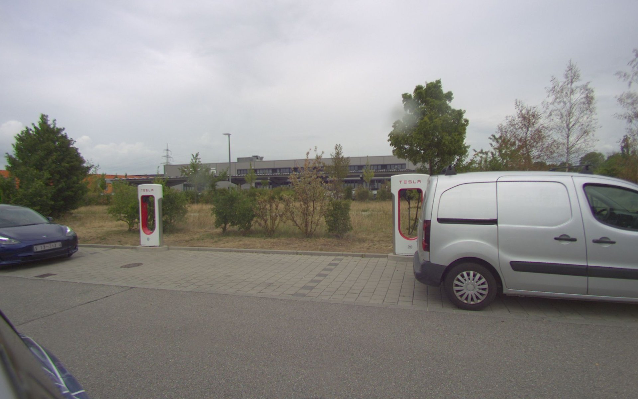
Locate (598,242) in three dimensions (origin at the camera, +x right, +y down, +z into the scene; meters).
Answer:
(3.27, 0.49, 3.81)

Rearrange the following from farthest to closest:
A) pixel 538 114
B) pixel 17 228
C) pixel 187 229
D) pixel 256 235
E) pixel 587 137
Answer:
pixel 587 137, pixel 538 114, pixel 187 229, pixel 256 235, pixel 17 228

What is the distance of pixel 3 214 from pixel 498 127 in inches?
931

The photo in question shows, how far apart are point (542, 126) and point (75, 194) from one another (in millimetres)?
27746

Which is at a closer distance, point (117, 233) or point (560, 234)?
point (560, 234)

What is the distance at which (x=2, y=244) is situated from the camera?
7189 millimetres

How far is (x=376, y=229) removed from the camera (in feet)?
36.7

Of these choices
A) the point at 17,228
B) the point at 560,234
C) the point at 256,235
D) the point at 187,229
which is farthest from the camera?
the point at 187,229

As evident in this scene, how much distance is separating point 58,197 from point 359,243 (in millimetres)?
17540

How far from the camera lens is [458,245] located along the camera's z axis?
13.9 ft

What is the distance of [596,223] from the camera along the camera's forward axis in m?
3.83

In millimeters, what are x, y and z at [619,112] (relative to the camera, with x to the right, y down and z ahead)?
(18499, -5024, 20060)

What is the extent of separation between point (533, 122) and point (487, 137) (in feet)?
26.3

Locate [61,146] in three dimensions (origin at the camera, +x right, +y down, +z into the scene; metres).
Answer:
(-14.03, -2.83, 18.46)

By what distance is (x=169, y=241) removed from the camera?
10270 mm

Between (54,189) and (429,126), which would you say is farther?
(54,189)

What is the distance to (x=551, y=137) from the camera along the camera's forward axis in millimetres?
19665

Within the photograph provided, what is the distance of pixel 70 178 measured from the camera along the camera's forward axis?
18582 mm

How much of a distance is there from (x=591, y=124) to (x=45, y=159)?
110ft

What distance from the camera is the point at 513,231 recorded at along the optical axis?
13.4ft

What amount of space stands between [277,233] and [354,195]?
21.7 meters

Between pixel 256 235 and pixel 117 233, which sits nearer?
pixel 256 235

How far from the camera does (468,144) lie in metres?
12.8
